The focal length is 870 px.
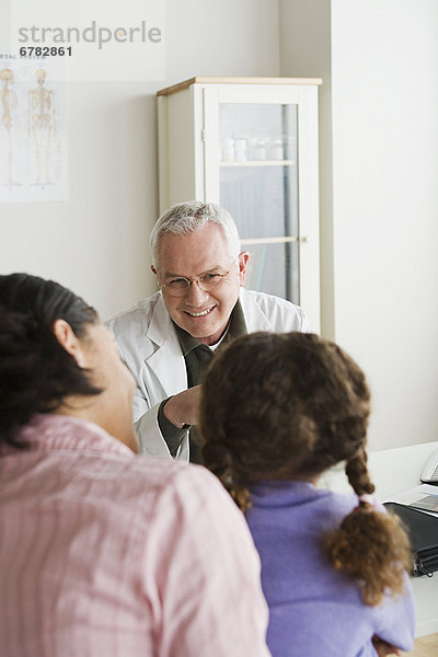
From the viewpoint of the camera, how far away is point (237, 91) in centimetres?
349

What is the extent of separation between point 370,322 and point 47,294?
296 centimetres

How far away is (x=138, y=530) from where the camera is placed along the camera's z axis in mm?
746

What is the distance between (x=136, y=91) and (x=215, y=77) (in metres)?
0.39

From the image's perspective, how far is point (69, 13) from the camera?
3.61 meters

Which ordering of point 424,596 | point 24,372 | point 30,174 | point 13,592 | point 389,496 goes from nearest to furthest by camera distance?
point 13,592, point 24,372, point 424,596, point 389,496, point 30,174

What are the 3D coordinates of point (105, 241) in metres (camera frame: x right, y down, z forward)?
(-0.49, -0.37, 3.75)

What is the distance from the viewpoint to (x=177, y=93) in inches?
141

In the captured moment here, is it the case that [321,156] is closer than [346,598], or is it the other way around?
[346,598]

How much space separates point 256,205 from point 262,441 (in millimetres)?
2718

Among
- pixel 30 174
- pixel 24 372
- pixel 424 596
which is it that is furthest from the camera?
pixel 30 174

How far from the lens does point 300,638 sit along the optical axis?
1.01 metres

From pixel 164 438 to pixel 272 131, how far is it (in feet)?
6.96

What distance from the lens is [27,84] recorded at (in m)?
3.56

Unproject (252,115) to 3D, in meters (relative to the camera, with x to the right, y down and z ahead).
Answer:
(0.14, -0.87, 3.55)

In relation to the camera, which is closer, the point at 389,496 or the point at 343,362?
the point at 343,362

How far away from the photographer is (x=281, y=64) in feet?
13.2

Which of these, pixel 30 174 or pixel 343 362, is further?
pixel 30 174

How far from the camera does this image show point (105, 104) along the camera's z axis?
12.1ft

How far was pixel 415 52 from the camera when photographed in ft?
12.4

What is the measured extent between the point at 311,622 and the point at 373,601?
8 centimetres

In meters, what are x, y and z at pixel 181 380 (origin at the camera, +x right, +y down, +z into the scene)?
(-0.09, 0.12, 2.07)

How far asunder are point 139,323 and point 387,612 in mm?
1233
